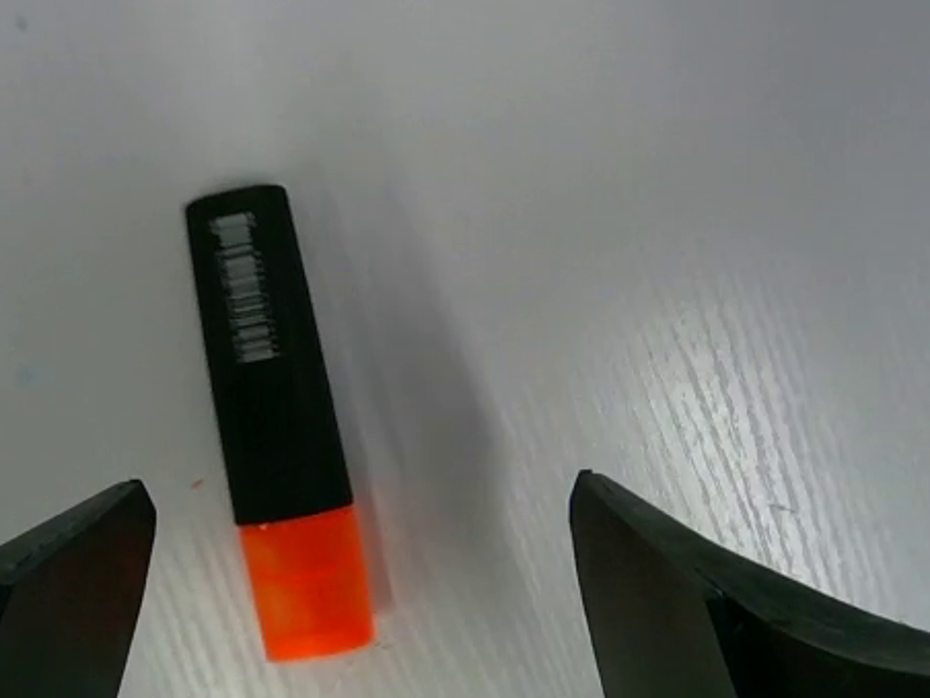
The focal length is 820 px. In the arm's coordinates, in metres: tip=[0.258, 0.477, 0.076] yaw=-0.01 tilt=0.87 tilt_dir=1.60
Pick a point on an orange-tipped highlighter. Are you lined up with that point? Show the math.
Orange-tipped highlighter: pixel (291, 491)
Where the gripper would land if it went straight down: (376, 468)
Error right in the picture ~ -0.018 m
Error up in the picture ~ -0.003 m
Picture right, in the arm's axes = (cos(yaw), sin(yaw)) = (cos(-0.01), sin(-0.01)) = (1.000, -0.010)
Picture up, in the arm's axes = (-sin(yaw), cos(yaw)) = (0.010, 1.000)
Move = error right * picture right + error up * picture up = -0.018 * (1.000, -0.010) + (-0.003) * (0.010, 1.000) = (-0.018, -0.003) m
Goal = tip + move = (0.258, 0.477) + (-0.018, -0.003) = (0.240, 0.474) m
Length of the move = sqrt((-0.018)**2 + (-0.003)**2) = 0.018 m
Lined up (within 0.02 m)? 0.018 < 0.02, so yes
